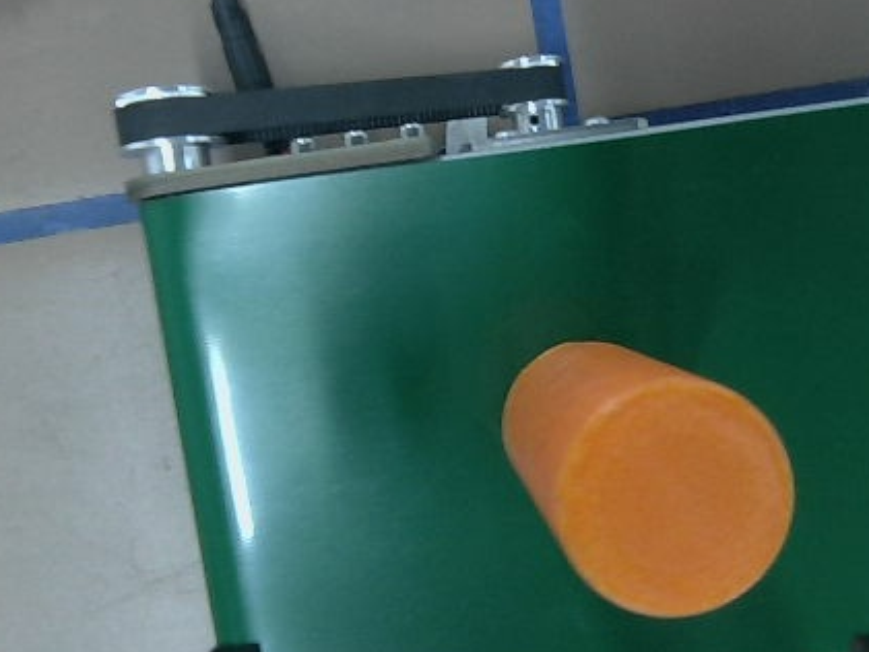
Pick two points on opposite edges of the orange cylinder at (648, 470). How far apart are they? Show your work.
Actual span ≈ 4.2 cm
Edges: (549, 529), (755, 408)
Span in pixels = √((755 − 549)² + (529 − 408)²) = 239 px
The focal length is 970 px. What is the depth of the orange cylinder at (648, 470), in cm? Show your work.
Distance = focal length × actual span / span in pixels = 970 × 4.2 / 239 = 17.0 cm
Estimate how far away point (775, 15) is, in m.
0.304
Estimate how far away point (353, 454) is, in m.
0.228
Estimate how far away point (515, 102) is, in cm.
27.9
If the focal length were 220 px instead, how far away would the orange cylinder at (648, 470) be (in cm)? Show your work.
Distance = focal length × actual span / span in pixels = 220 × 4.2 / 239 = 3.9 cm
